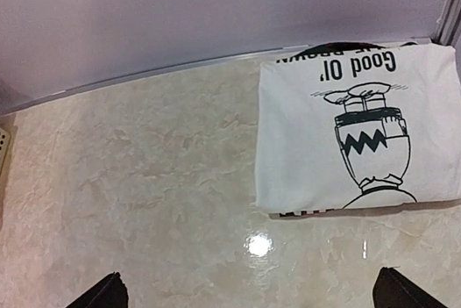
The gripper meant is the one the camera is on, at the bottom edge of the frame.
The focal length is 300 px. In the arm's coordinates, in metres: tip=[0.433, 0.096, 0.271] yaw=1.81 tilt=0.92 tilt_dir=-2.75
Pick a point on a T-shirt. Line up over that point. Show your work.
T-shirt: at (360, 132)
Going straight down, the gripper lands at: (296, 282)
Error right in the image ≈ 0.087 m
Error up in the image ≈ 0.151 m
Image right, in the arm's axes = (cos(yaw), sin(yaw)) = (cos(1.81), sin(1.81)) = (-0.237, 0.972)
Image up, in the arm's axes = (-sin(yaw), cos(yaw)) = (-0.972, -0.237)
Move = error right * image right + error up * image up = 0.087 * (-0.237, 0.972) + 0.151 * (-0.972, -0.237) = (-0.167, 0.049) m
Goal = tip + move = (0.433, 0.096) + (-0.167, 0.049) = (0.266, 0.145) m
Length of the move = sqrt((-0.167)^2 + 0.049^2) = 0.174 m
Lined up before moving (within 0.02 m)? 0.174 >= 0.02, so no
